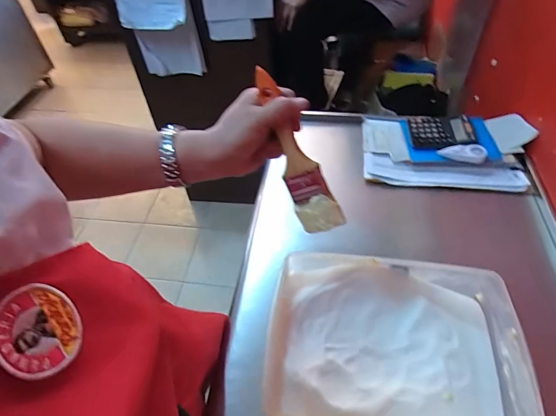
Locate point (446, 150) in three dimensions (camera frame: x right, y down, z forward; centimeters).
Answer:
(37.3, -12.7, 80.2)

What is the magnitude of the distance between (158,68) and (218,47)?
24.5 cm

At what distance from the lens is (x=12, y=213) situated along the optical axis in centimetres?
19.9

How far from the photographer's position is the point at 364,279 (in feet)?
1.918

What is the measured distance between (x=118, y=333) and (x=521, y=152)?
888mm

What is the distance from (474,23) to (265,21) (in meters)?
0.859

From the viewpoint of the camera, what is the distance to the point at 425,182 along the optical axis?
0.791 metres

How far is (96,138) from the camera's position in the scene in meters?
0.393

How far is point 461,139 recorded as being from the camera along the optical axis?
0.826 meters

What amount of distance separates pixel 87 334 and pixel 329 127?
2.760 feet

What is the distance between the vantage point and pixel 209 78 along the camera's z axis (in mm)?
1350

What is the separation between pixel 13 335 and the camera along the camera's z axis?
189 millimetres

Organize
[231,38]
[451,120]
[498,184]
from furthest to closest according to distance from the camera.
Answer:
[231,38]
[451,120]
[498,184]

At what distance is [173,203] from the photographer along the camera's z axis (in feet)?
6.126

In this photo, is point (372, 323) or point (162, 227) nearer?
point (372, 323)

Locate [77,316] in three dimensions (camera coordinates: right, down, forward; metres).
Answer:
(-0.123, 0.067, 0.222)

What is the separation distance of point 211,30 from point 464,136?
0.878 meters

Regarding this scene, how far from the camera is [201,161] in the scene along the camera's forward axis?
395mm

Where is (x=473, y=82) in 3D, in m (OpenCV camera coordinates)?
(0.645, -0.415, 1.193)

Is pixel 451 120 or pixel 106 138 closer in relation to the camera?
pixel 106 138

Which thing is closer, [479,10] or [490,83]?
[490,83]

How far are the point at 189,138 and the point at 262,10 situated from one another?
2.998ft

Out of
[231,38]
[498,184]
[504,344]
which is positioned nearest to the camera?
[504,344]
